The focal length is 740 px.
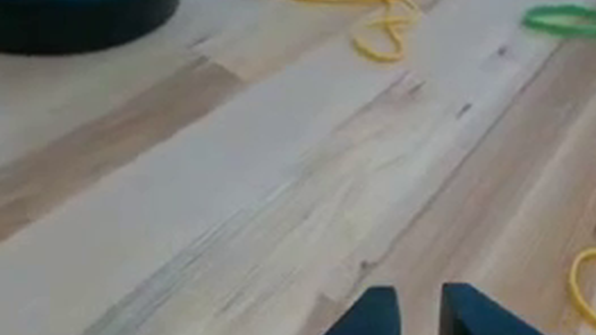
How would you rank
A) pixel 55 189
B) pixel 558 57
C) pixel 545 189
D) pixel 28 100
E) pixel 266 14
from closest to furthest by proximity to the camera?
pixel 55 189 → pixel 28 100 → pixel 545 189 → pixel 266 14 → pixel 558 57

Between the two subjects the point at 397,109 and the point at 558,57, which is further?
the point at 558,57

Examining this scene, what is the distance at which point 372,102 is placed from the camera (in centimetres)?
36.0

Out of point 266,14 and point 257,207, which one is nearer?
point 257,207

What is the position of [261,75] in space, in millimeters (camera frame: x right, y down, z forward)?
(-17, -44, 358)

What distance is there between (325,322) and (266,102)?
124 millimetres

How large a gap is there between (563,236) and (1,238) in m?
0.224

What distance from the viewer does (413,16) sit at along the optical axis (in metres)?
0.440

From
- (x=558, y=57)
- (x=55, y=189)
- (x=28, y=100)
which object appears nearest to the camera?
(x=55, y=189)

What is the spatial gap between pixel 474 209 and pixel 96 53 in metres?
0.184

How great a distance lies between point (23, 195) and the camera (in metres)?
0.268

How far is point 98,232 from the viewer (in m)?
0.262

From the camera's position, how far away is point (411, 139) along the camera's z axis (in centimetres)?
34.5

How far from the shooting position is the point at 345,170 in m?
0.317

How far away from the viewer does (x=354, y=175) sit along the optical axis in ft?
1.036

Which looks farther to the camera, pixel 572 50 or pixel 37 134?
pixel 572 50

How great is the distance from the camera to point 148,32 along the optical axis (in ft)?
1.194

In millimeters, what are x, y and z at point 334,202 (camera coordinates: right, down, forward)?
(15, 14, 300)

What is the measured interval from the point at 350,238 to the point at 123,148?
0.097 m

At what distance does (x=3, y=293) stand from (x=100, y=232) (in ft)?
0.129

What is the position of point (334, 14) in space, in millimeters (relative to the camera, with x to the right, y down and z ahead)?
(22, -87, 421)

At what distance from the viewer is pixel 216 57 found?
1.188 ft

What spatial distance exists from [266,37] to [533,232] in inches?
6.64
